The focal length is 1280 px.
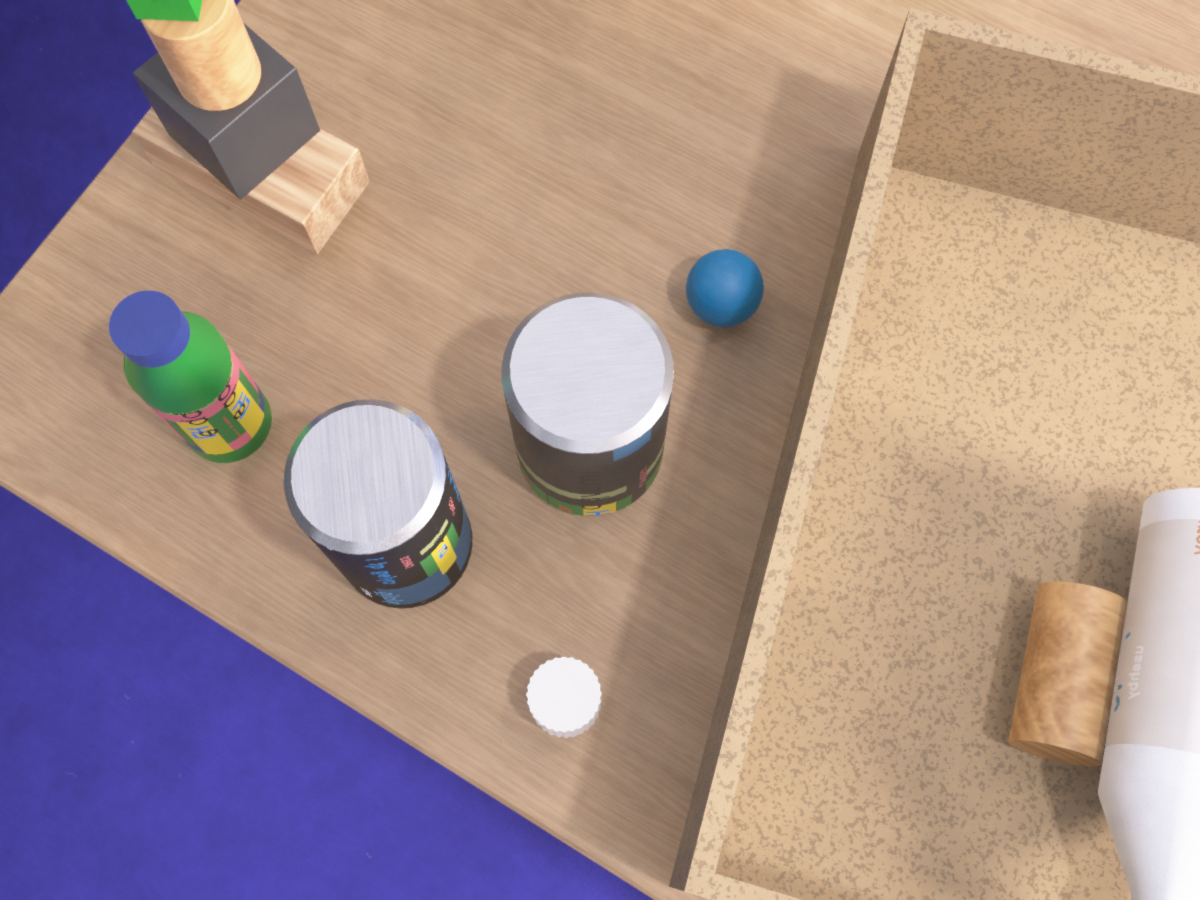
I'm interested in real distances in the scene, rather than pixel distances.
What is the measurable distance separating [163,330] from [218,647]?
0.93 meters

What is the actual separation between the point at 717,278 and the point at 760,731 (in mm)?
221

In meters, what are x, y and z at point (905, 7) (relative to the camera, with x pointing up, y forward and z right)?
(0.253, 0.731, 0.174)

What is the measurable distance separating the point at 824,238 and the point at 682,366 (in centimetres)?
10.7

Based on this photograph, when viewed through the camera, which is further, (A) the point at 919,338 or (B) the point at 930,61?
(A) the point at 919,338

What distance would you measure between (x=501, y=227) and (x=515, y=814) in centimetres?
82.1

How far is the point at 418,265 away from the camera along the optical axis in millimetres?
682

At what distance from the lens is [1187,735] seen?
53.3cm

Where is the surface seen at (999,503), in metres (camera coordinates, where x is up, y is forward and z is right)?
(-0.027, 0.637, 0.199)

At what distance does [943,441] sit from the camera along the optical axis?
0.65m

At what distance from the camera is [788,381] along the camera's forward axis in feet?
2.17

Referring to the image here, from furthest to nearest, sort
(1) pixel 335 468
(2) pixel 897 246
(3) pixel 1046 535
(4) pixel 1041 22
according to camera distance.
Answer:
(4) pixel 1041 22 > (2) pixel 897 246 > (3) pixel 1046 535 > (1) pixel 335 468

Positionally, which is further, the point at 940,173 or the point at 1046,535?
the point at 940,173

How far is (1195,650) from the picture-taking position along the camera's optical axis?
545 millimetres

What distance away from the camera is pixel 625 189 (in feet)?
2.28

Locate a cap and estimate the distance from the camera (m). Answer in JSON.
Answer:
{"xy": [564, 697], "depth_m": 0.584}

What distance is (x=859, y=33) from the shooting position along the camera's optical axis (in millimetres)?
726

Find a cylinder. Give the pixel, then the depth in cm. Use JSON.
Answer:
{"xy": [1069, 673], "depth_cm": 57.2}

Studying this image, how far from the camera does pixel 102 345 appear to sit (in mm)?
668
